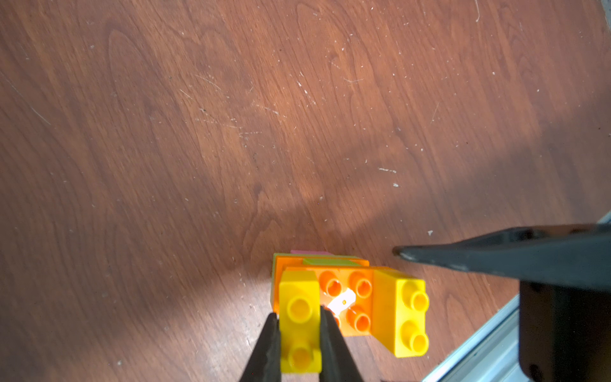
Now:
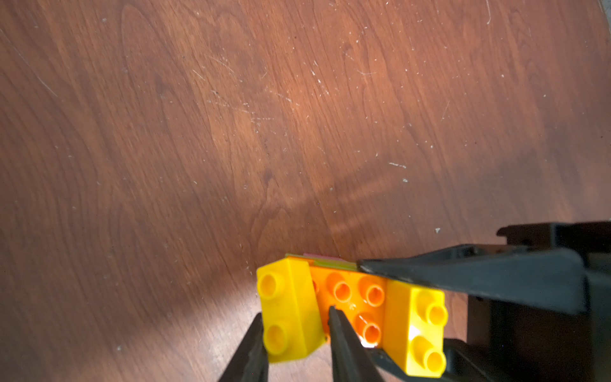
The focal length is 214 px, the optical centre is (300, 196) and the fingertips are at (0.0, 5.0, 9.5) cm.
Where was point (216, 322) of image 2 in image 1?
[212, 334]
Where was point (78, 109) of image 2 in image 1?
[71, 135]
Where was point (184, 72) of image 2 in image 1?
[172, 92]
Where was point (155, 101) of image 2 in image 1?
[144, 122]
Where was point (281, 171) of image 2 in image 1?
[271, 183]
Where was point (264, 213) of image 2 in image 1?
[256, 226]
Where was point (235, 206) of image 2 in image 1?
[227, 220]
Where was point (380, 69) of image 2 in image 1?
[367, 75]
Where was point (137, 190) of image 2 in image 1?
[131, 210]
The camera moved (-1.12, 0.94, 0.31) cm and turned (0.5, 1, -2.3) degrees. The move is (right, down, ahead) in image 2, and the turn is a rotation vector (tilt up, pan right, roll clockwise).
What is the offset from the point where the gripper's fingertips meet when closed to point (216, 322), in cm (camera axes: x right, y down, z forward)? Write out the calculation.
Match in image 1: (212, 334)
Lens distortion: small
Corrected for the turn = (212, 334) rotated by (-0.5, -1, 2.3) degrees = (201, 334)
Shift in x = 201 − 216 = -15 px
Pixels from centre = 201 − 300 = -99 px
Depth = (focal length × move right − pixels from centre × move ahead) ÷ shift = (214 × (-1.12) − (-99) × 0.31) ÷ (-15) = (-239.68 − (-30.69)) ÷ (-15) = -208.99 ÷ (-15) = 13.9 cm
Right of the camera ≈ -5.4 cm
Down from the camera ≈ 7.7 cm
Offset = (right, down, depth) − fingertips = (-5.4, 7.7, 13.9) − (0.0, 5.0, 9.5) = (-5.4, 2.7, 4.4) cm
Between the fingers? no
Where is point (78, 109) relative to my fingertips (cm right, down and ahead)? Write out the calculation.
Match in image 1: (71, 135)
Lens distortion: small, but non-square pixels can throw off triangulation
Depth ≈ 13.6 cm
Right of the camera ≈ -14.2 cm
Down from the camera ≈ -5.2 cm
Offset = (right, down, depth) − fingertips = (-14.2, -5.2, 13.6) − (0.0, 5.0, 9.5) = (-14.2, -10.2, 4.1) cm
Between the fingers? no
